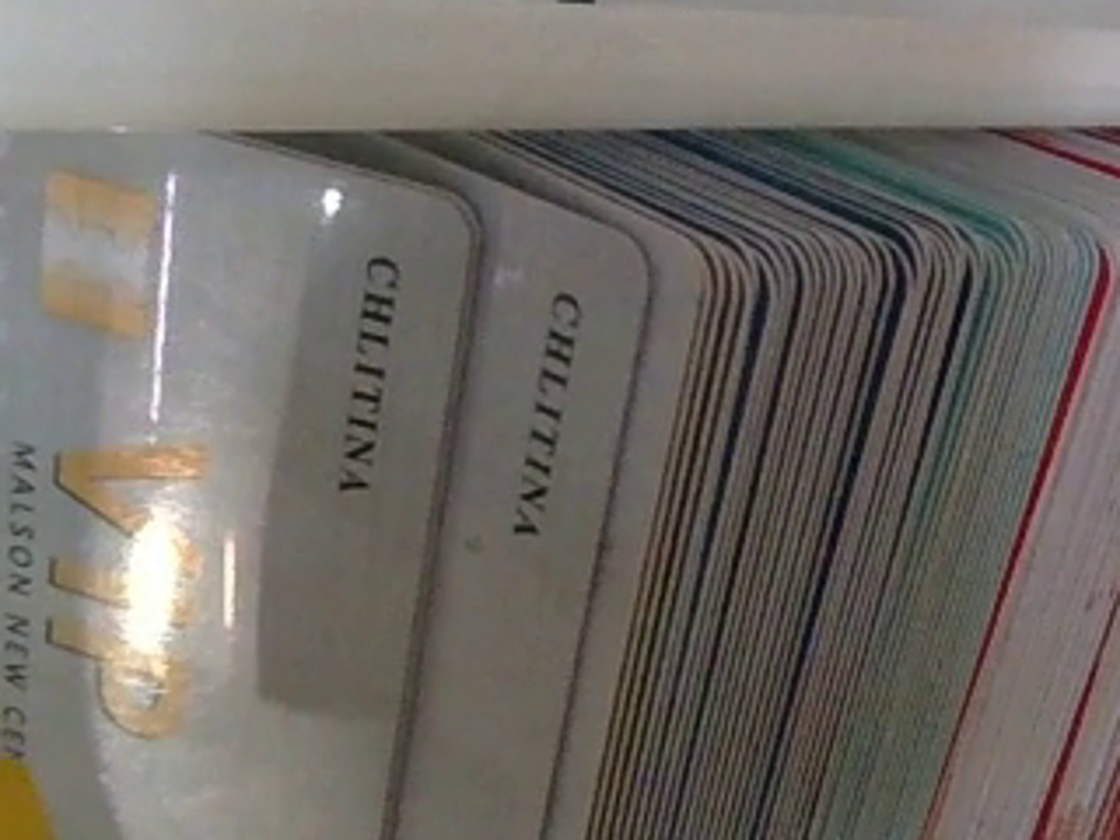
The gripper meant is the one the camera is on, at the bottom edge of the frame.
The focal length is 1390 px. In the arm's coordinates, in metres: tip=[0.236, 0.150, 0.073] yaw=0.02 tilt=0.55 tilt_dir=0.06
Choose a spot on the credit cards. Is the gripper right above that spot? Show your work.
Credit cards: pixel (971, 572)
Going straight down, the gripper lands at: (680, 769)
Offset right in the image ≈ 0.026 m
Offset up in the image ≈ 0.006 m
Image right, in the arm's axes = (cos(yaw), sin(yaw)) = (cos(0.02), sin(0.02)) = (1.000, 0.020)
Image up, in the arm's axes = (-sin(yaw), cos(yaw)) = (-0.020, 1.000)
Move = offset right · image right + offset up · image up = 0.026 · (1.000, 0.020) + 0.006 · (-0.020, 1.000) = (0.026, 0.007) m
Goal = tip + move = (0.236, 0.150) + (0.026, 0.007) = (0.262, 0.157) m
Distance to move = √(0.026² + 0.007²) = 0.027 m
Lined up (within 0.02 m)? 0.027 ≥ 0.02, so no
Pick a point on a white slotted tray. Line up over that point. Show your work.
White slotted tray: pixel (274, 57)
Going straight down, the gripper lands at: (680, 769)
Offset right in the image ≈ -0.016 m
Offset up in the image ≈ 0.050 m
Image right, in the arm's axes = (cos(yaw), sin(yaw)) = (cos(0.02), sin(0.02)) = (1.000, 0.020)
Image up, in the arm's axes = (-sin(yaw), cos(yaw)) = (-0.020, 1.000)
Move = offset right · image right + offset up · image up = -0.016 · (1.000, 0.020) + 0.050 · (-0.020, 1.000) = (-0.017, 0.050) m
Goal = tip + move = (0.236, 0.150) + (-0.017, 0.050) = (0.219, 0.200) m
Distance to move = √((-0.017)² + 0.050²) = 0.053 m
Lined up before moving (within 0.02 m)? 0.053 ≥ 0.02, so no
